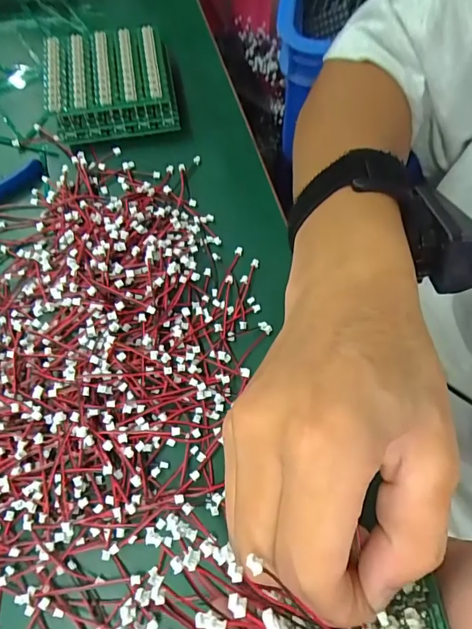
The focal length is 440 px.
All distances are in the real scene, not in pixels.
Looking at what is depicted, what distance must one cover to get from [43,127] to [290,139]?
0.333m

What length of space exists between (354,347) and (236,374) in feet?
0.416

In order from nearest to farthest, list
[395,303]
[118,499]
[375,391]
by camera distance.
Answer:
[375,391] → [395,303] → [118,499]

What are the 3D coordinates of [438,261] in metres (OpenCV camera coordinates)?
(0.100, -0.026, 0.214)

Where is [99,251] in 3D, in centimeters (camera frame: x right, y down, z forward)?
(-8.2, -3.8, 26.4)

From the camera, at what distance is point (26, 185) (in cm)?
31.0

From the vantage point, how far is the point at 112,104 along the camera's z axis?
1.020 ft

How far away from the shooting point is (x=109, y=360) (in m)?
0.252

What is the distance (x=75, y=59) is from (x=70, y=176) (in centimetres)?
9.0

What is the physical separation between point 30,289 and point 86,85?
0.159m

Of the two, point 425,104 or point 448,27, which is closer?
point 448,27

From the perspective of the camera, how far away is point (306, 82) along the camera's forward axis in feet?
1.547

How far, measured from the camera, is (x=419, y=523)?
135mm

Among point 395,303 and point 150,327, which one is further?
point 150,327

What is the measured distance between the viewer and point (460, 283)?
0.703 ft

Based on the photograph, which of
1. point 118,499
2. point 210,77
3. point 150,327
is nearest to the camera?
point 118,499

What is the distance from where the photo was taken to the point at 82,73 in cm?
31.7

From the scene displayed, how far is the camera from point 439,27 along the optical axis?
0.235 m

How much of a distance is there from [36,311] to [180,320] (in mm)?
86

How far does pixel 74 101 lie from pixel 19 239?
108 mm

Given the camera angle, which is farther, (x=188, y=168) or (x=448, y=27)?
(x=188, y=168)

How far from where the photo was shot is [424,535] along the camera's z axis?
13.5cm

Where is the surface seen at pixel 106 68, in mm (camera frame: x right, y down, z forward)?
(-94, -179, 316)
